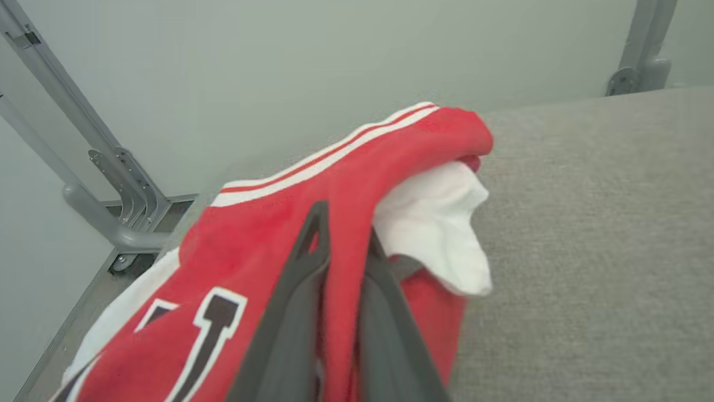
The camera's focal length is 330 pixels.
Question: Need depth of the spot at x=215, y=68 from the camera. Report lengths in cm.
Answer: 55 centimetres

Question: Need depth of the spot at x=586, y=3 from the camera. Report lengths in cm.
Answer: 48 centimetres

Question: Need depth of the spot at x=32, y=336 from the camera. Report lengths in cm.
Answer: 50 centimetres

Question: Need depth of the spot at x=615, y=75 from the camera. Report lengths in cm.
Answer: 55 centimetres

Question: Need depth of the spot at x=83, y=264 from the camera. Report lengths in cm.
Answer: 60 centimetres

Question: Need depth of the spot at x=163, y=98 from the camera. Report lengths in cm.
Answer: 60 centimetres

